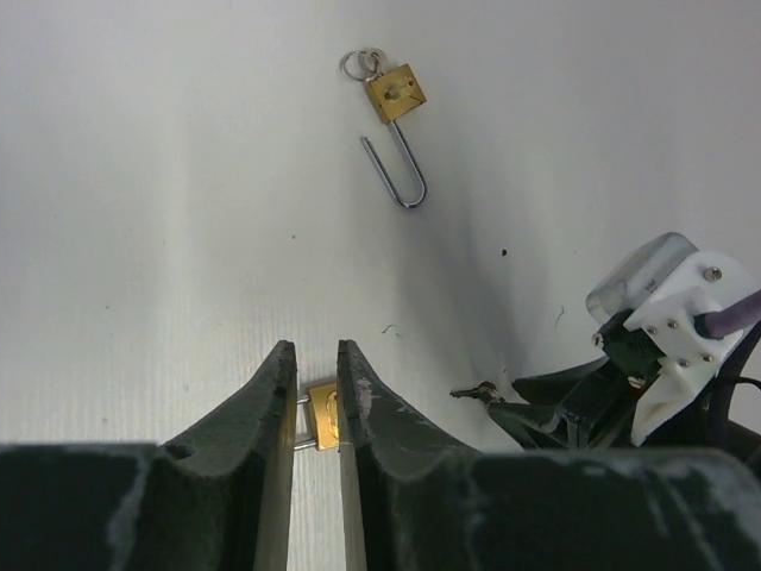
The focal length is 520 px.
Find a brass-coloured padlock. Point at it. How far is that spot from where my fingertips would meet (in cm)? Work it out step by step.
Where the fingertips would meet: pixel (316, 351), depth ~ 14.9 cm
Brass-coloured padlock: pixel (397, 95), depth ~ 31.0 cm
Forward = object depth - fingertip depth = 31.0 - 14.9 = 16.1 cm
Right of the fingertips ~ 4.7 cm
Down from the fingertips ~ -13.4 cm
Distance = sqrt(forward**2 + right**2 + down**2) = sqrt(16.1**2 + 4.7**2 + (-13.4)**2) = 21.5 cm
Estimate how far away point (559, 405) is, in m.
0.234
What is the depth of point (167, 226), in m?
0.274
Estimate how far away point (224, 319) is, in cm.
28.4
